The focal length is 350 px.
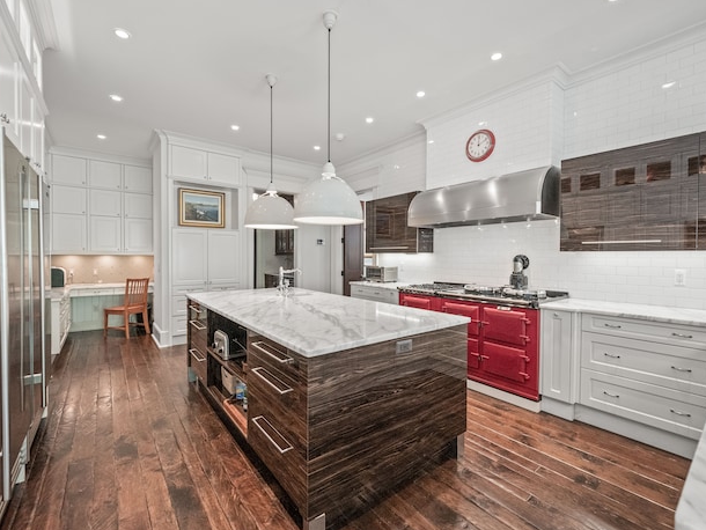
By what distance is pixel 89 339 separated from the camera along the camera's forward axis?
5423 millimetres

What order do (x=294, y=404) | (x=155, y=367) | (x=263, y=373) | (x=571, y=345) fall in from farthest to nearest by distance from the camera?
(x=155, y=367) > (x=571, y=345) > (x=263, y=373) > (x=294, y=404)

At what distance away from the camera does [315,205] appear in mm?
2309

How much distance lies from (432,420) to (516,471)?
624mm

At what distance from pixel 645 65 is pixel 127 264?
25.0 feet

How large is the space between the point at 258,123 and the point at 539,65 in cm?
322

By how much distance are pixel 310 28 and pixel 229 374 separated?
2678 millimetres

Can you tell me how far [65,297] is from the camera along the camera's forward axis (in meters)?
4.94

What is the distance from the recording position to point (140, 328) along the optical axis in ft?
20.3

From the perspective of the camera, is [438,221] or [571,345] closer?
[571,345]

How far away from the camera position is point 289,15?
2537 millimetres

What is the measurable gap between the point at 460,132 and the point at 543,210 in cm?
151

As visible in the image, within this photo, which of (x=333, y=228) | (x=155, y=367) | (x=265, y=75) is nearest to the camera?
(x=265, y=75)

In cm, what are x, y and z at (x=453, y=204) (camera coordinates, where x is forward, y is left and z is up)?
(374, -106, 64)

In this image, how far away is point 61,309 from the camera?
185 inches

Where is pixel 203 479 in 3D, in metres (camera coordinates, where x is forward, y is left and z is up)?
(2.06, 0.87, -1.24)

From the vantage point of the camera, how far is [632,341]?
2462mm

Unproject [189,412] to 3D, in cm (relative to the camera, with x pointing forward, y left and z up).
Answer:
(292, 134, -121)

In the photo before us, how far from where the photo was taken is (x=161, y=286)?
5152 mm

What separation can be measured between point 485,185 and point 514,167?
14.6 inches

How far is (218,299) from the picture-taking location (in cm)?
308

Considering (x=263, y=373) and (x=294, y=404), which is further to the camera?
(x=263, y=373)

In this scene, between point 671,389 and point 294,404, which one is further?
point 671,389
